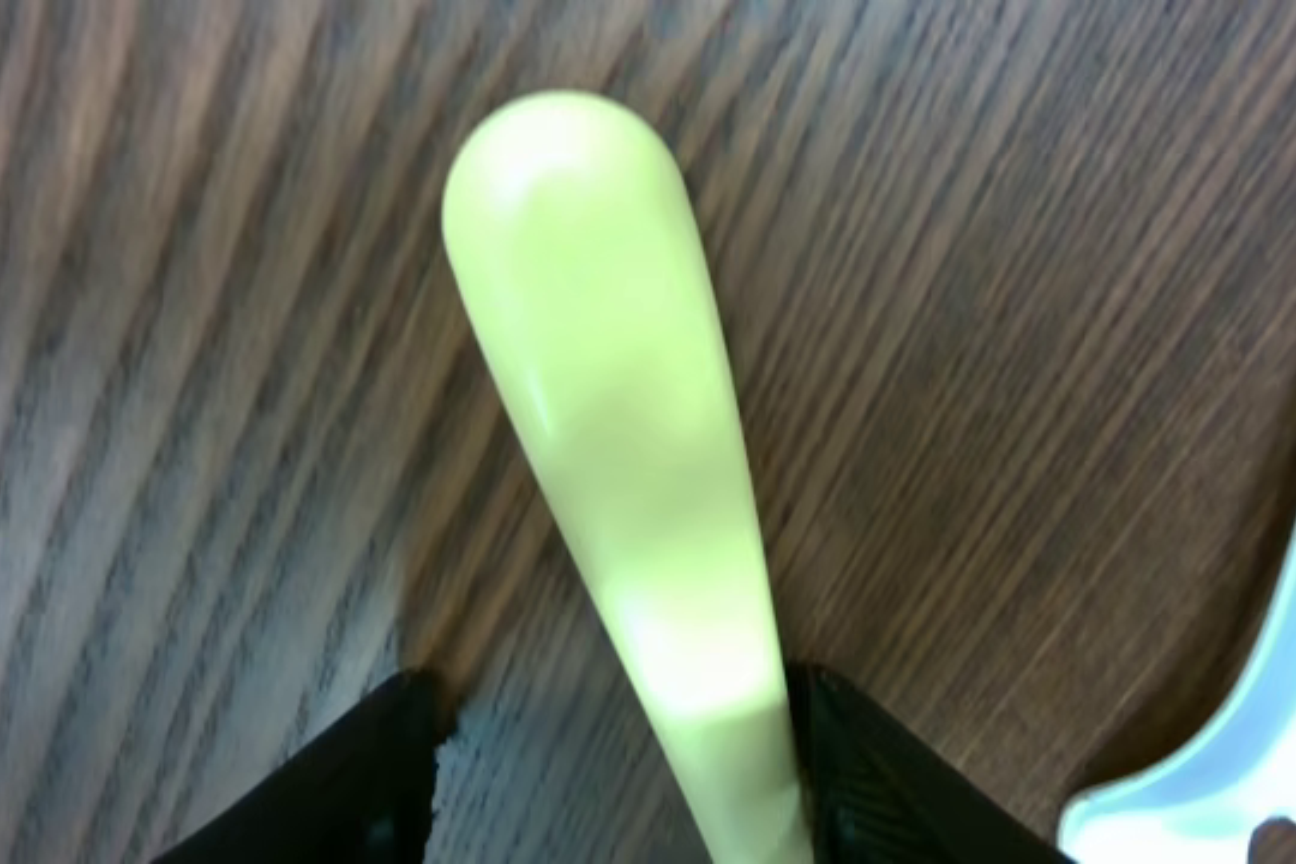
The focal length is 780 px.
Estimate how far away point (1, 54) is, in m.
0.068
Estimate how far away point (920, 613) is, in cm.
9.5
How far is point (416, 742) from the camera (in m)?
0.087
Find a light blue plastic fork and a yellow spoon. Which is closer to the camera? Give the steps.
Light blue plastic fork: at (1177, 814), depth ≈ 10.3 cm
Yellow spoon: at (567, 217), depth ≈ 6.8 cm
Depths: 6.8 < 10.3
Answer: yellow spoon
